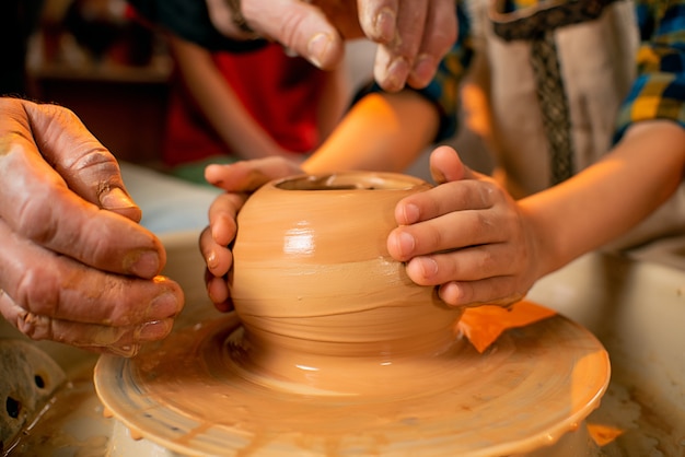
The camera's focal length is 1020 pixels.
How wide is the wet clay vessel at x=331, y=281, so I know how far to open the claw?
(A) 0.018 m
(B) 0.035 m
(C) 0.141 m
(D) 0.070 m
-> (C)
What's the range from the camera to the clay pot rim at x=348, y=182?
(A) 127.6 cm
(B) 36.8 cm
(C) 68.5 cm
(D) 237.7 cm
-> (C)
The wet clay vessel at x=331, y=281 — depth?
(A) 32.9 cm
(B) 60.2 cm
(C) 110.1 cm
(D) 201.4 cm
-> (B)
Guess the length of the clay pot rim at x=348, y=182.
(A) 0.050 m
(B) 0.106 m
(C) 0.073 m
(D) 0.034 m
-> (B)
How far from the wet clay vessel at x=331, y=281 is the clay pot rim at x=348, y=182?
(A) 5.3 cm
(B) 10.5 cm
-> (B)
